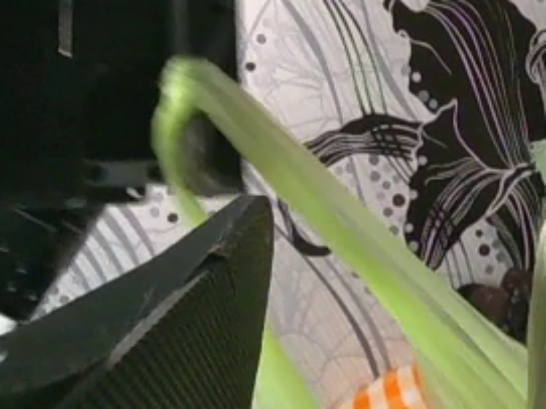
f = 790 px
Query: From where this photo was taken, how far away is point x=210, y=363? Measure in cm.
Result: 10.8 centimeters.
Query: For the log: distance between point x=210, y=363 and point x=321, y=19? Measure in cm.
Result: 71.5 centimeters.
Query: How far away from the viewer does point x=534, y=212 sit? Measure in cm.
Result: 91.7 centimeters.
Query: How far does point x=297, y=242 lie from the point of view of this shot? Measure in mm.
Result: 888 millimeters.
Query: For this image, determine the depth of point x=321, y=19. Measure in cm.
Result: 79.0 centimeters.
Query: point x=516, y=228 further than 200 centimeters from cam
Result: No.
